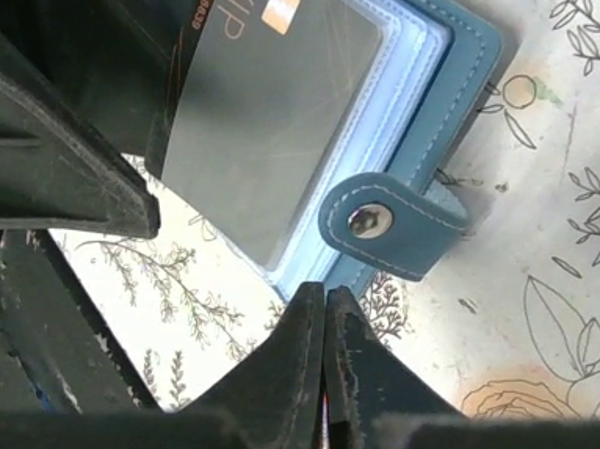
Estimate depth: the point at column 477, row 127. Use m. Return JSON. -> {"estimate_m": 0.166}
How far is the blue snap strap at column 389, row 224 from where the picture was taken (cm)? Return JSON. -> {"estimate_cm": 14.4}
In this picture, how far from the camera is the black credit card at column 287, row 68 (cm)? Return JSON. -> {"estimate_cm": 18.0}
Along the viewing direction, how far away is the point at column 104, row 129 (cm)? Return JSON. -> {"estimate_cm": 22.7}
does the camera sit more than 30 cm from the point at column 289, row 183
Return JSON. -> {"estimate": false}
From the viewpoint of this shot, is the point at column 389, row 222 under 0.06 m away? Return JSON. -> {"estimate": false}
